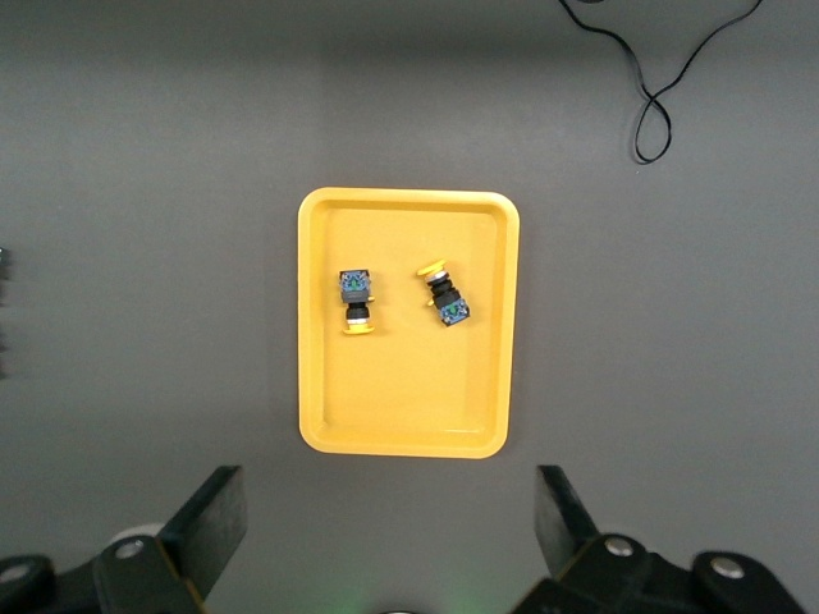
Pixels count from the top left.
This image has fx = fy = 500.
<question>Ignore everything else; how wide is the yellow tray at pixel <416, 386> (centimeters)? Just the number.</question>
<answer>26.4</answer>
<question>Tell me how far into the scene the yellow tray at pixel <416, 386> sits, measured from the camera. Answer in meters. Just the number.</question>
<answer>0.648</answer>
